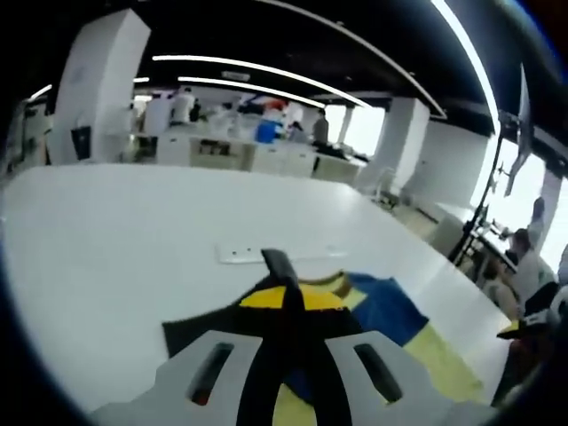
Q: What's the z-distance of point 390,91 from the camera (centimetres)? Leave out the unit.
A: 348.8
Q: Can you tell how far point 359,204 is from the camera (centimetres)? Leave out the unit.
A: 82.6
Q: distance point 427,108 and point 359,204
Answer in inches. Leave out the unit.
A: 172.3
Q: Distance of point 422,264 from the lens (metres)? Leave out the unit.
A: 0.455
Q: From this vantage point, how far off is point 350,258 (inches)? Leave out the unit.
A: 16.8
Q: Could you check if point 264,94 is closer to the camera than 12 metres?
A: Yes.
